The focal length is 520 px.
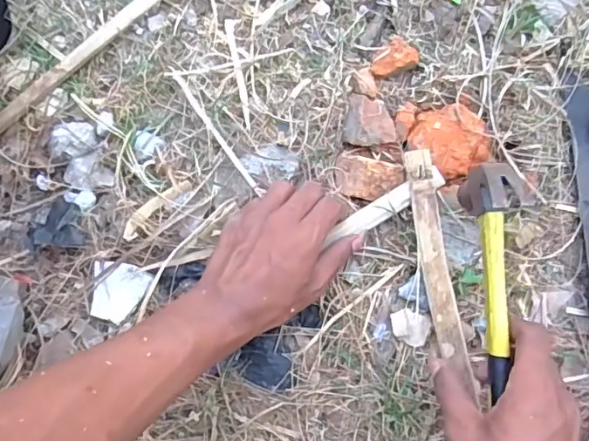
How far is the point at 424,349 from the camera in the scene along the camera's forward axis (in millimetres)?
407

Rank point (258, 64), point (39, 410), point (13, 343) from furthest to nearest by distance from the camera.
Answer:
point (258, 64)
point (13, 343)
point (39, 410)

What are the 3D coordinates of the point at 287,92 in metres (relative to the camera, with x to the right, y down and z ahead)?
(-0.006, -0.114, 0.460)

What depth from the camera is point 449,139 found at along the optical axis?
430mm

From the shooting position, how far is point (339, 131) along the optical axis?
1.487ft

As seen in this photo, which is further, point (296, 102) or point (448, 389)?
point (296, 102)

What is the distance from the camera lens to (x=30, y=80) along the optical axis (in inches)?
18.80

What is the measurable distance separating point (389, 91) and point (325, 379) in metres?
0.256

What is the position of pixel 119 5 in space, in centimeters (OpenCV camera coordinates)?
(-16.3, -20.1, 49.1)

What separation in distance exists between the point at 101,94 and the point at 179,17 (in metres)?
0.102

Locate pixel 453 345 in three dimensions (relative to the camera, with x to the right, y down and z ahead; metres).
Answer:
(0.121, 0.095, 0.386)

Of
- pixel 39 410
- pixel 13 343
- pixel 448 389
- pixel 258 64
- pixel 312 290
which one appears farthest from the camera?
pixel 258 64

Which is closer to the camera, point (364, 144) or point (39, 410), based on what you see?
point (39, 410)

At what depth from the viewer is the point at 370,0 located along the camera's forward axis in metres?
0.484

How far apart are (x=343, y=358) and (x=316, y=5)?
0.321 metres

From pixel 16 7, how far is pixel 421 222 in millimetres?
407

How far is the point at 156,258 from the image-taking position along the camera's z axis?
1.473ft

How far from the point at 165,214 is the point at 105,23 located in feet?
0.639

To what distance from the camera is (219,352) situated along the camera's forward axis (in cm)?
33.9

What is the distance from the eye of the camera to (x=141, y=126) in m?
0.457

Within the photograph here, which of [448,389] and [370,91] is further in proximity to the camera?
[370,91]

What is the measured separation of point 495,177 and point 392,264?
12.6 cm

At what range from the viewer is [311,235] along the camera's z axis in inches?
14.48
